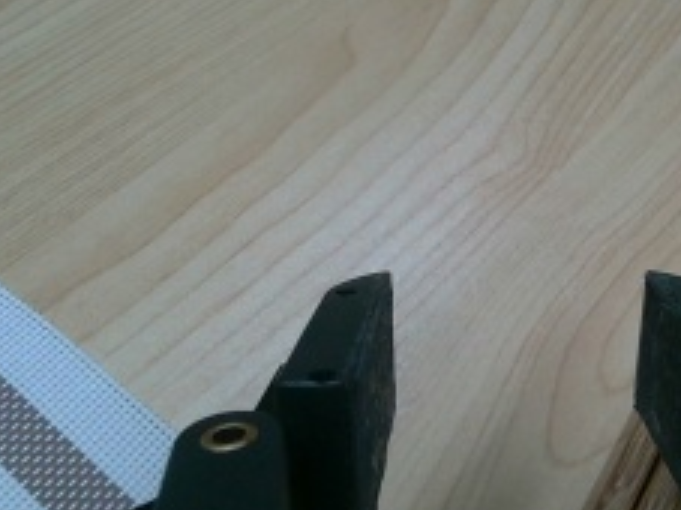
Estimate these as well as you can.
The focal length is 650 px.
i need the depth for the surface at (x=73, y=394)
Use m.
=> 0.15 m
Camera-to-surface at (x=640, y=202) range? Use m.
=> 0.17 m
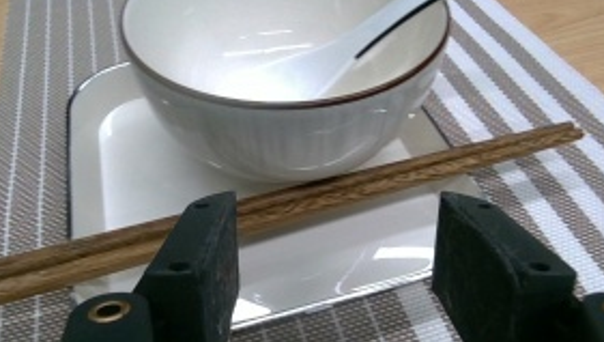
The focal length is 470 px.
i need the depth for the surface at (x=63, y=93)
Use m.
=> 0.25 m
Camera-to-white bowl at (x=276, y=65) range? Use m.
=> 0.21 m
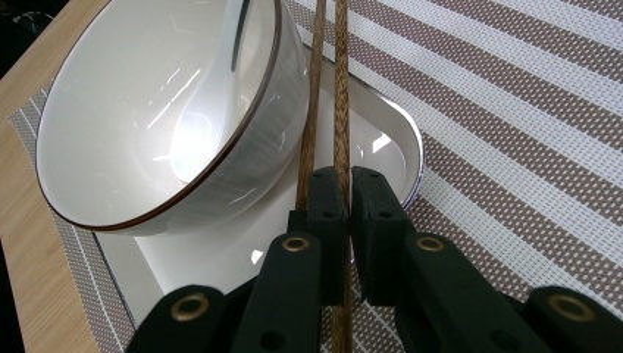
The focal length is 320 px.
i need the depth for the white bowl at (x=132, y=147)
Use m.
=> 0.15 m
Camera-to-white spoon at (x=206, y=94) range? Use m.
=> 0.15 m
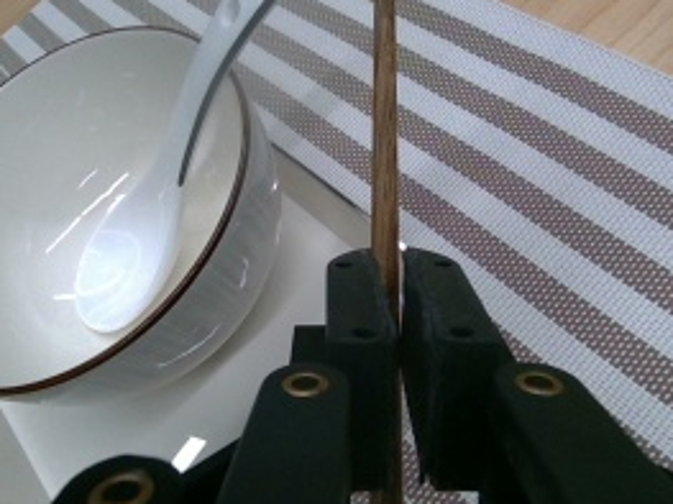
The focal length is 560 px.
i need the depth for the surface at (x=418, y=385)
Use m.
=> 0.09 m
Camera-to-surface at (x=653, y=26) range? Use m.
=> 0.20 m
